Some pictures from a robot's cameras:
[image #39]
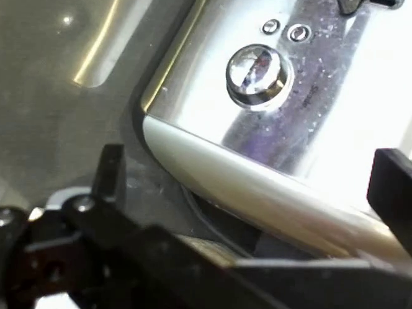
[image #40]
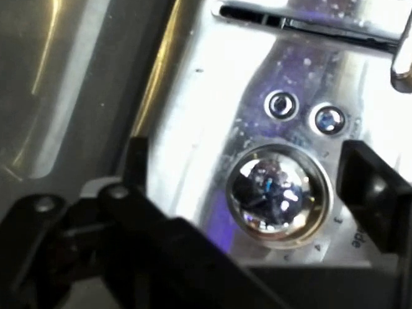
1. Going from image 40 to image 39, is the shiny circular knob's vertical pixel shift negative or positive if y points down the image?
negative
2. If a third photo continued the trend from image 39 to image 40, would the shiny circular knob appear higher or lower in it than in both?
lower
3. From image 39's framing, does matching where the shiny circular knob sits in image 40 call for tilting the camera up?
yes
